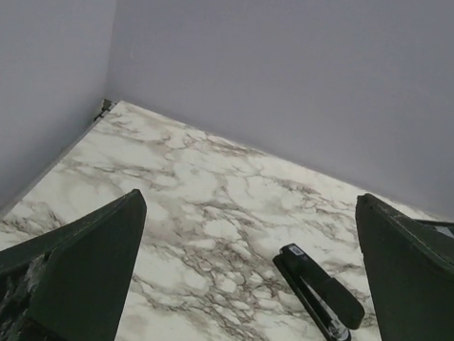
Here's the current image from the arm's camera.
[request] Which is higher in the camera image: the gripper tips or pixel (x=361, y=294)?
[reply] the gripper tips
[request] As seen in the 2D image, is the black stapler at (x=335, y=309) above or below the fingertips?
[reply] below
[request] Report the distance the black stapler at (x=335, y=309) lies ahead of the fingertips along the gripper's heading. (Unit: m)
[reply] 0.072
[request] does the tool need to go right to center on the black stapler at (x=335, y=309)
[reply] yes
